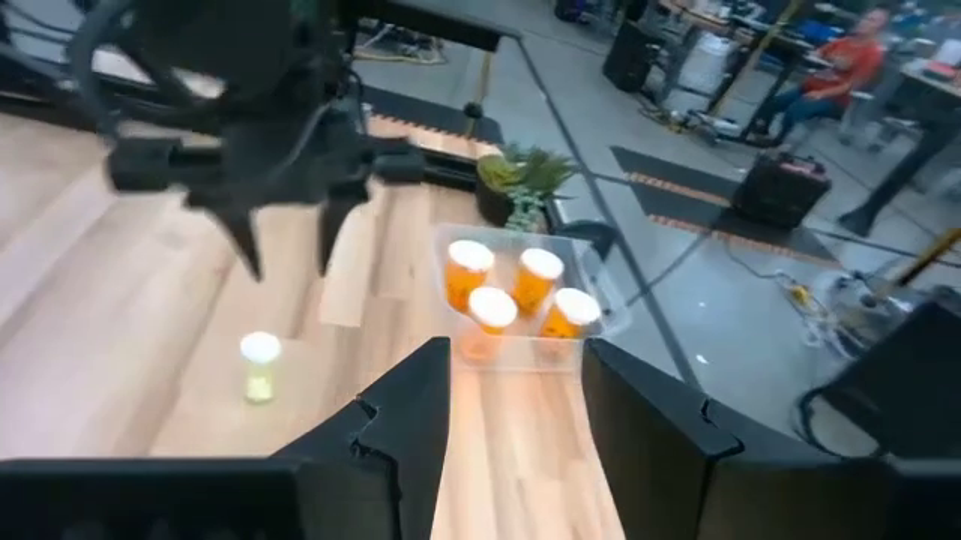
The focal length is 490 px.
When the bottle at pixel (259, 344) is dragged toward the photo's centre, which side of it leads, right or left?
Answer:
right
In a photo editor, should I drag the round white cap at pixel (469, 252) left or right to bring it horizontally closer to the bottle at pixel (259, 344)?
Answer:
left
